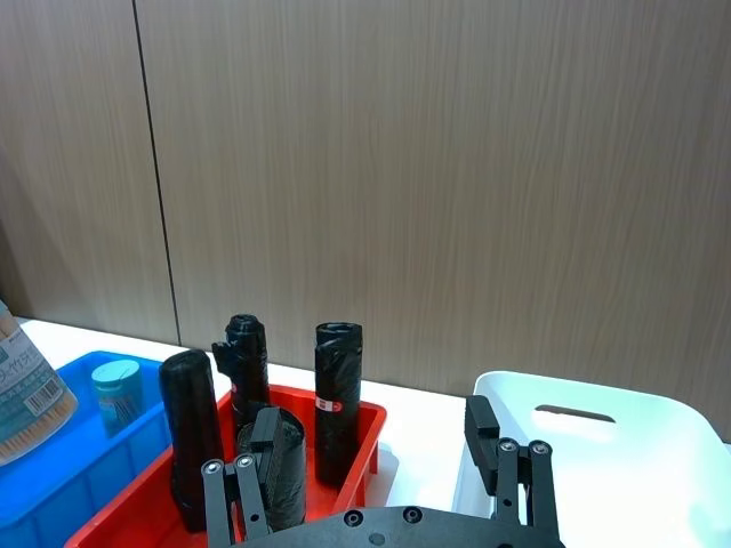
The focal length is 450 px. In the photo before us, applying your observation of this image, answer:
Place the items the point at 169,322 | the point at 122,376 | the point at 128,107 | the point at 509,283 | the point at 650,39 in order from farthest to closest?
the point at 169,322, the point at 128,107, the point at 509,283, the point at 122,376, the point at 650,39

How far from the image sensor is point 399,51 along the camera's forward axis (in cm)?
51.4

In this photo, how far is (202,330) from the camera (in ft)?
2.383

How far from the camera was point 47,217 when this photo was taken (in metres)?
0.751

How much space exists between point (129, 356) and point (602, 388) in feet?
1.750

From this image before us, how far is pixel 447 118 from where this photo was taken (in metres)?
0.520

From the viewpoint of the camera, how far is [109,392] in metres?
0.491

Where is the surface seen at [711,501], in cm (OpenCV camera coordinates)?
(28.0, 18.3, 35.9)

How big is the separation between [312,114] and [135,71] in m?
0.271

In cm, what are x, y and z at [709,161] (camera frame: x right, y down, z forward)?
(35.3, -11.5, 45.3)

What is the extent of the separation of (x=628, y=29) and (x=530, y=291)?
29.2cm

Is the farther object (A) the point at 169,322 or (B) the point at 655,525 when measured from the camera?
(A) the point at 169,322

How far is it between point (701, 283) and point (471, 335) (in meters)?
0.261

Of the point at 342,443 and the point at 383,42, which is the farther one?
the point at 383,42

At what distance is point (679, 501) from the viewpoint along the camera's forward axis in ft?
1.308

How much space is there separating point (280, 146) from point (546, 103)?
12.89 inches

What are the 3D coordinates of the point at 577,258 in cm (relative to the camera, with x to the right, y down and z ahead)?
(24.9, -1.9, 52.1)

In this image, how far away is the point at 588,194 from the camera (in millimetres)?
497

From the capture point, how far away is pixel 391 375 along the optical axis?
647 millimetres

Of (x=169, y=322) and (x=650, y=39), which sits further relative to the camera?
(x=169, y=322)

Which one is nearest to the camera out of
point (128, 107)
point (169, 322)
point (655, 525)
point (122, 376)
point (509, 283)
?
point (655, 525)

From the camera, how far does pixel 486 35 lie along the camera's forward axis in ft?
1.581

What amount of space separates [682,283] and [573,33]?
11.59 inches
